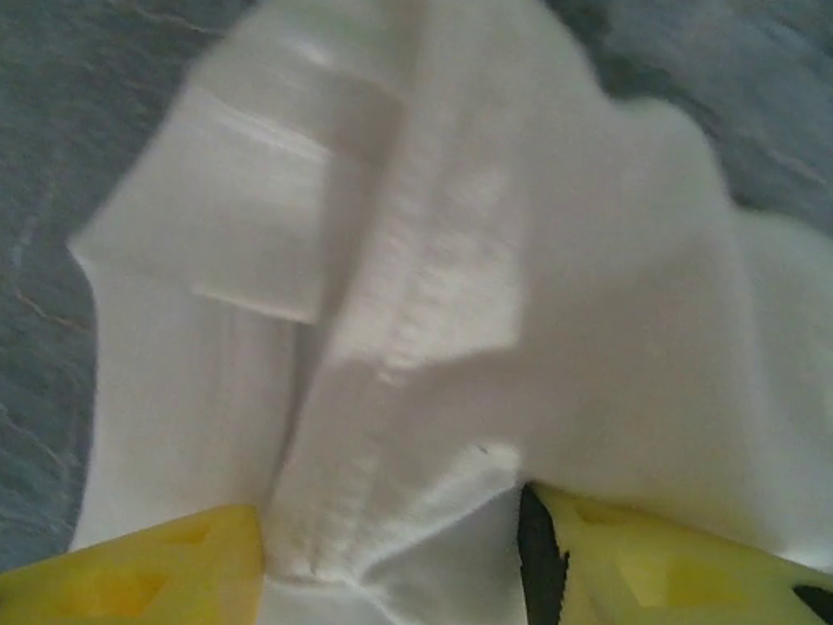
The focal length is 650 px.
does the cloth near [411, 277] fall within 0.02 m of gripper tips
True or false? false
